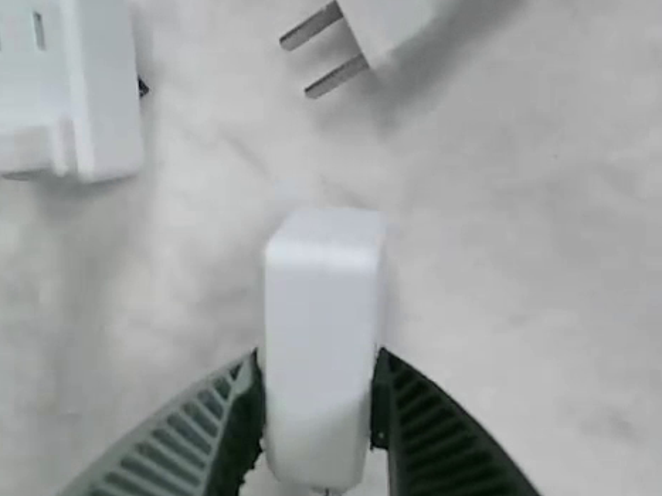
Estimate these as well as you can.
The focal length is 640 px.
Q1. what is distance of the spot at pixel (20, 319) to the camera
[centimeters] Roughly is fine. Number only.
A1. 17

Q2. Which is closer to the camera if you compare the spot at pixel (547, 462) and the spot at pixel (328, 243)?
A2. spot at pixel (328, 243)

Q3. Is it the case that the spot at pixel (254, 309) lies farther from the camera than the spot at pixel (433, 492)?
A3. yes

